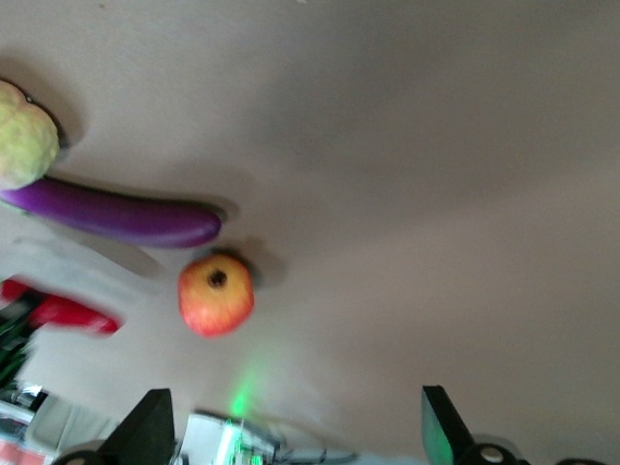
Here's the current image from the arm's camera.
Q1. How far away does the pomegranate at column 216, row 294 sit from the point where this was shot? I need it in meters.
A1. 0.380 m.

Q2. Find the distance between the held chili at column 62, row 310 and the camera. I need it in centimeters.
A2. 50.6 cm.

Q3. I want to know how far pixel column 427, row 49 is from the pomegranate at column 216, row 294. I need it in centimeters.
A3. 26.5 cm.

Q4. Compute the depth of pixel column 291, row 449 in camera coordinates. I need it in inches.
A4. 40.7 in.

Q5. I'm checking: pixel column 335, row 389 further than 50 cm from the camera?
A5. Yes.

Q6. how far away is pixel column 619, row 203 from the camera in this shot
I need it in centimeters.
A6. 25.3 cm.

